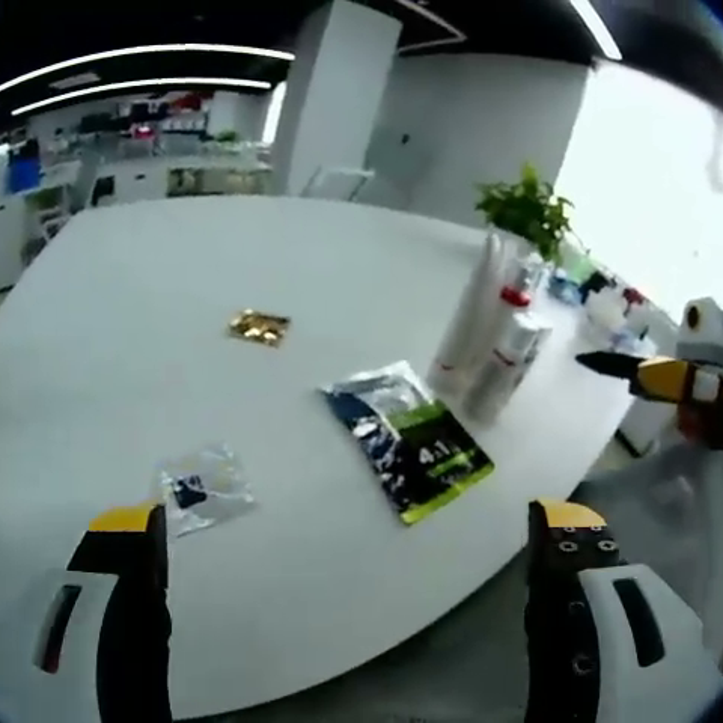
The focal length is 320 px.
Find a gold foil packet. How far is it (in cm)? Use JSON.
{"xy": [256, 327], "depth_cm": 36.9}
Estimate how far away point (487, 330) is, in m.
0.315
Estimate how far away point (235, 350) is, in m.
0.332
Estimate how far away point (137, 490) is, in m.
0.188
